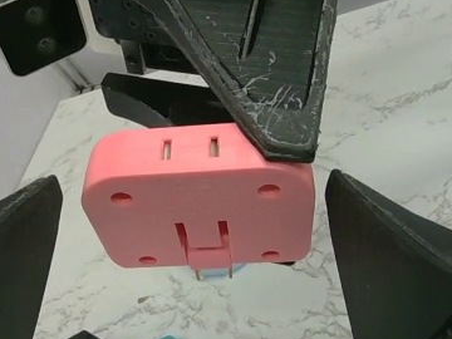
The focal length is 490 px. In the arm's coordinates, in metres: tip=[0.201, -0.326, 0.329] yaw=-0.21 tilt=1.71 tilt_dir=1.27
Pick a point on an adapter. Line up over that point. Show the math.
Adapter: pixel (197, 206)
Where the gripper would land: (192, 187)
Gap right in the image ≈ 0.005 m
Gap up in the image ≈ -0.012 m
Image right, in the arm's axes = (cos(yaw), sin(yaw)) = (cos(-0.21), sin(-0.21)) = (0.978, -0.208)
Image up, in the arm's axes = (-sin(yaw), cos(yaw)) = (0.208, 0.978)
Move = gap right × image right + gap up × image up = 0.005 × (0.978, -0.208) + (-0.012) × (0.208, 0.978) = (0.002, -0.013) m
New position = tip + move = (0.201, -0.326) + (0.002, -0.013) = (0.203, -0.339) m
Length of the move = √(0.002² + (-0.013)²) = 0.013 m
Lined up to begin with (within 0.02 m)? 0.013 < 0.02, so yes
